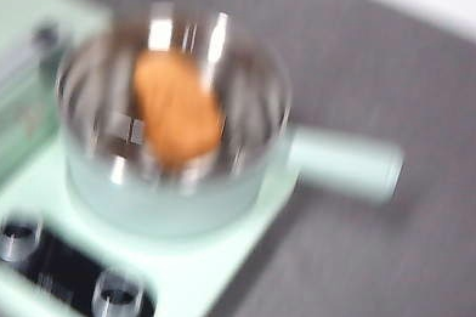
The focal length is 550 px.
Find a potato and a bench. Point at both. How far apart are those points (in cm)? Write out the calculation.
Potato: pixel (176, 106), depth ≈ 36.6 cm
Bench: pixel (391, 316), depth ≈ 44.0 cm
Difference across the image ≈ 23.1 cm
Depth difference = 44.0 - 36.6 = 7.4 cm
Total distance = √(difference across the image² + depth difference²) = √(23.1² + 7.4²) = 24.3 cm
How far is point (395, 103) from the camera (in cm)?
55.3
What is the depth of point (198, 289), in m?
0.383
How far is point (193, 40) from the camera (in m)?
0.395
